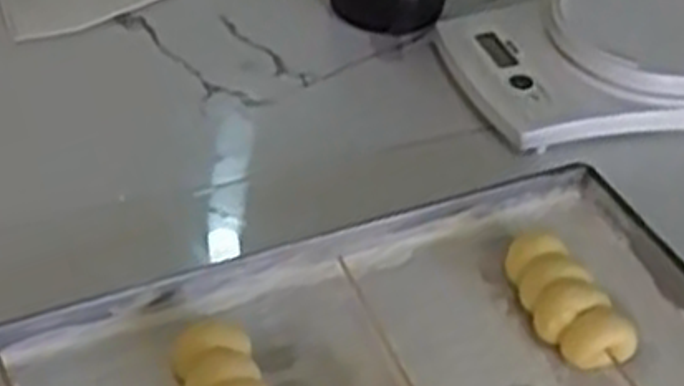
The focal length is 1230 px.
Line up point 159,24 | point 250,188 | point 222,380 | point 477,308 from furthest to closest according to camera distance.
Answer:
point 159,24 > point 250,188 > point 477,308 > point 222,380

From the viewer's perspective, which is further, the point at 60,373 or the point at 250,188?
the point at 250,188

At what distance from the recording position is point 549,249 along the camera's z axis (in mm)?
635

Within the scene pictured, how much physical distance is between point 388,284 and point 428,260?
2.8cm

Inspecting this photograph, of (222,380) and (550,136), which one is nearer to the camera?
(222,380)

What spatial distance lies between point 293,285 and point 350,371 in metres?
0.059

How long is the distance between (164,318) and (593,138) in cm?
29.0

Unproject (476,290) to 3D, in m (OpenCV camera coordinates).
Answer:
(0.069, 0.050, 0.643)

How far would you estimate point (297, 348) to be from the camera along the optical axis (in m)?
0.608

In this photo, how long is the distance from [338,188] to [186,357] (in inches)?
7.40

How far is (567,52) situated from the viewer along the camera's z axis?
759 millimetres

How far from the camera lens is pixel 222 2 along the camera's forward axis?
32.36 inches

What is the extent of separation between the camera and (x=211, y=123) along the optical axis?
740 millimetres

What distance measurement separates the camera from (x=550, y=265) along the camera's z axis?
0.628 meters

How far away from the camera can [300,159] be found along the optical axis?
729 millimetres

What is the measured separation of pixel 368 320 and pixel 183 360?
0.103 m

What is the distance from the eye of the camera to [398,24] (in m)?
0.785

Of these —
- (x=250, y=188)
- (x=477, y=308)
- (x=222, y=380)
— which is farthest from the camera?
(x=250, y=188)

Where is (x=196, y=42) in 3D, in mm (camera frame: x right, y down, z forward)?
(-95, -98, 795)

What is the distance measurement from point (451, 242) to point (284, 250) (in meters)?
0.095

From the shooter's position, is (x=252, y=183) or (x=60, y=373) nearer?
(x=60, y=373)

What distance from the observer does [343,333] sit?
0.615m

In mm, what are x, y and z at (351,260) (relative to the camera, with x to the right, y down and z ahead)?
(5, 35, 647)
